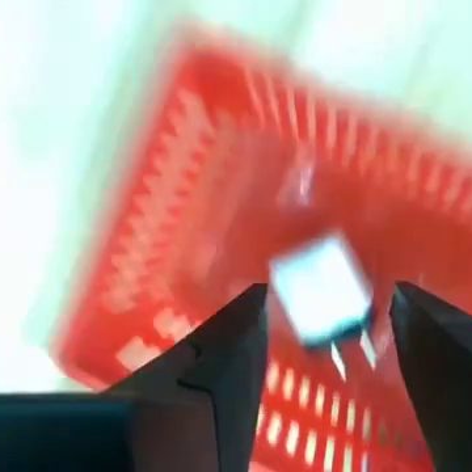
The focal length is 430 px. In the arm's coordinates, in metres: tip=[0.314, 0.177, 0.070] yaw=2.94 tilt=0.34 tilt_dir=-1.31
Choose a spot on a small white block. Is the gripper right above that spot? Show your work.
Small white block: pixel (319, 291)
Going straight down, the gripper lands at: (347, 273)
Gap right in the picture ≈ -0.011 m
Gap up in the picture ≈ -0.006 m
Picture right, in the arm's axes = (cos(yaw), sin(yaw)) = (cos(2.94), sin(2.94)) = (-0.980, 0.200)
Picture up, in the arm's axes = (-sin(yaw), cos(yaw)) = (-0.200, -0.980)
Move = gap right · picture right + gap up · picture up = -0.011 · (-0.980, 0.200) + (-0.006) · (-0.200, -0.980) = (0.012, 0.004) m
New position = tip + move = (0.314, 0.177) + (0.012, 0.004) = (0.326, 0.181) m
Length of the move = √(0.012² + 0.004²) = 0.013 m
Lined up (within 0.02 m)? 0.013 < 0.02, so yes
